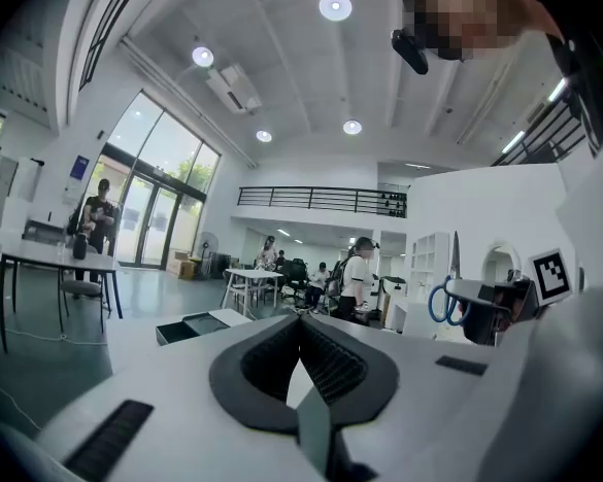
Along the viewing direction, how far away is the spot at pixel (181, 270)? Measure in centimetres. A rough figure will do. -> I'd say 365 centimetres.
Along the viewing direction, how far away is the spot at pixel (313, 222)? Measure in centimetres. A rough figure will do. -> I'd say 500 centimetres.
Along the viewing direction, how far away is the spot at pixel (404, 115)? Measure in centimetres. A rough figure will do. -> I'd say 395 centimetres.
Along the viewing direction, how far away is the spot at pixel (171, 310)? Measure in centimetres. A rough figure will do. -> I'd say 189 centimetres.
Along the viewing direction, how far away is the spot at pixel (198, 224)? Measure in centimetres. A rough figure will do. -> I'd say 487 centimetres.
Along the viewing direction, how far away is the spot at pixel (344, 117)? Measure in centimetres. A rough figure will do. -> I'd say 442 centimetres.
